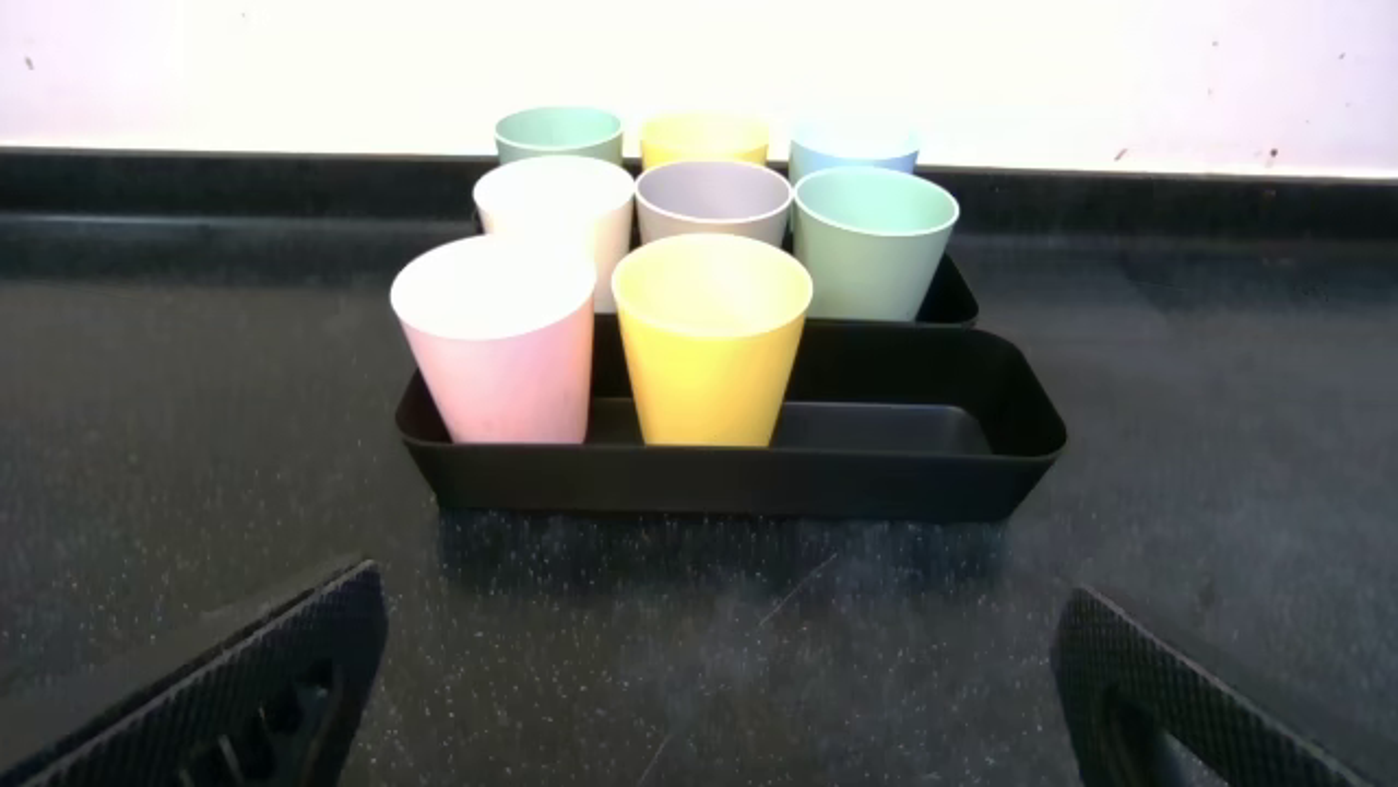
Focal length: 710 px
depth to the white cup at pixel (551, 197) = 346 millimetres
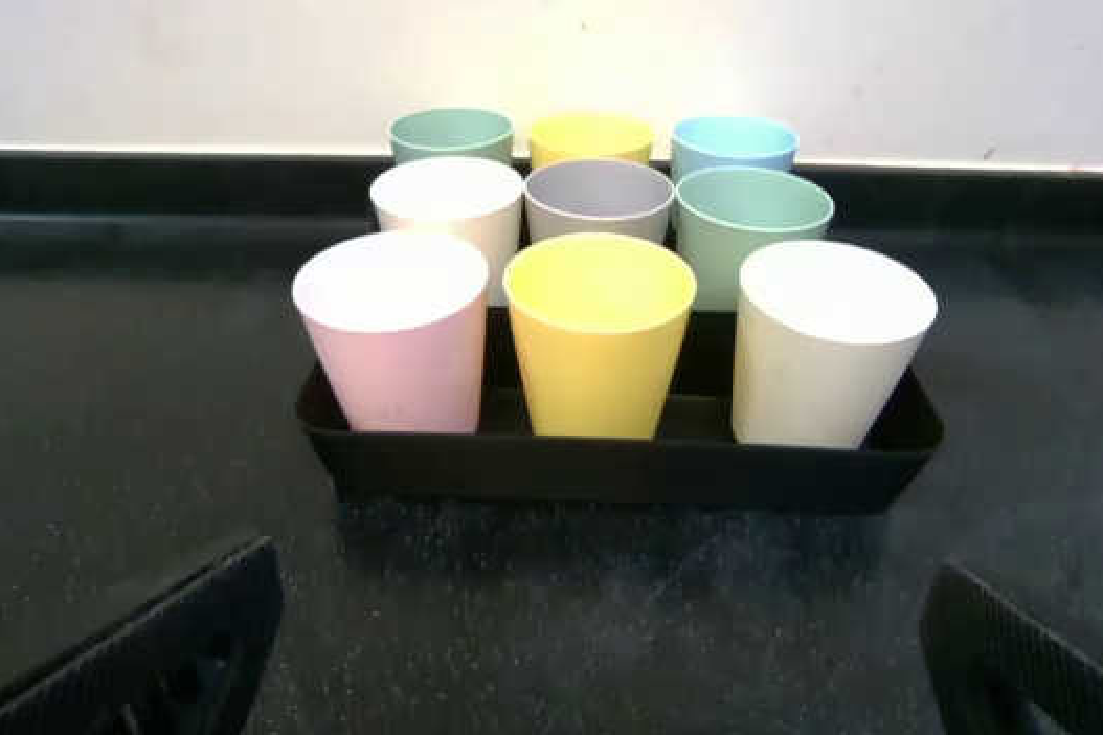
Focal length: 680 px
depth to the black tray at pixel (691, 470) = 268 millimetres
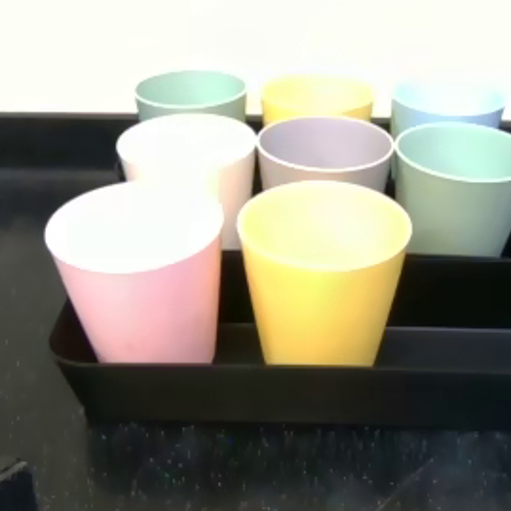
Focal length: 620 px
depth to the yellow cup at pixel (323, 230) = 301 millimetres
